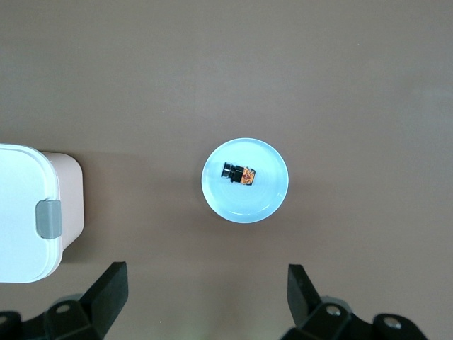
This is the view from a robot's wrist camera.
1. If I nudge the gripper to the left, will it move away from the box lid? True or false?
false
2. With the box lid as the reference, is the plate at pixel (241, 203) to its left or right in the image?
right
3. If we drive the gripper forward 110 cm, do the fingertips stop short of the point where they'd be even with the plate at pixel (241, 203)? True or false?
false
